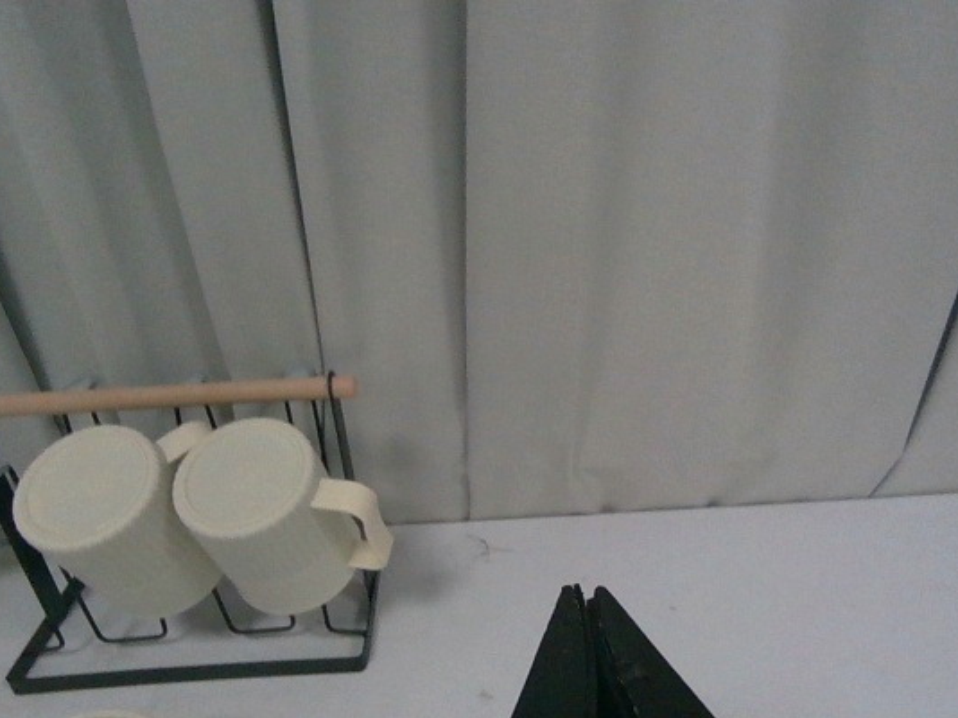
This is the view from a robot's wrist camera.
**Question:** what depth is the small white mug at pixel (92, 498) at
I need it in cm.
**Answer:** 36.1

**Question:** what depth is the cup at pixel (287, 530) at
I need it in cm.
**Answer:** 36.3

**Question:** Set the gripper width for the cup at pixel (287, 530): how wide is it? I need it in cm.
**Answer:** 7.1

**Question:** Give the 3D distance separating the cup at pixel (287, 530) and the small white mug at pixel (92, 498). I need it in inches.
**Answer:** 4.0

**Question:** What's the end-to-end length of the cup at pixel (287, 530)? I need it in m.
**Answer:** 0.120

